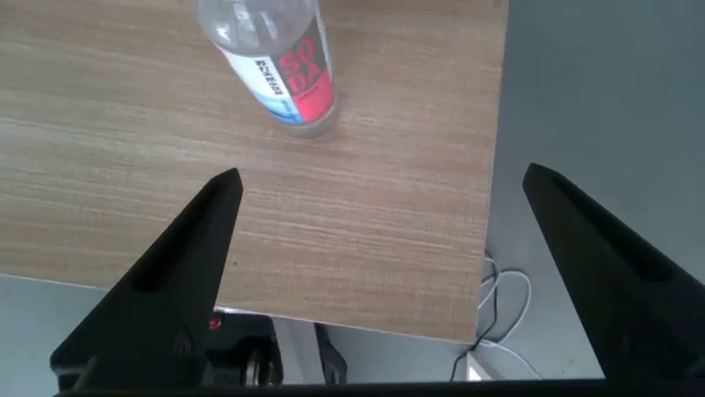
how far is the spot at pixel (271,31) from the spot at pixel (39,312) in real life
52.3 inches

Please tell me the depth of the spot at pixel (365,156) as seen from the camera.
12.5 inches

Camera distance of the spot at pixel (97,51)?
13.0 inches

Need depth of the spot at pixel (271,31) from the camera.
6.2 inches

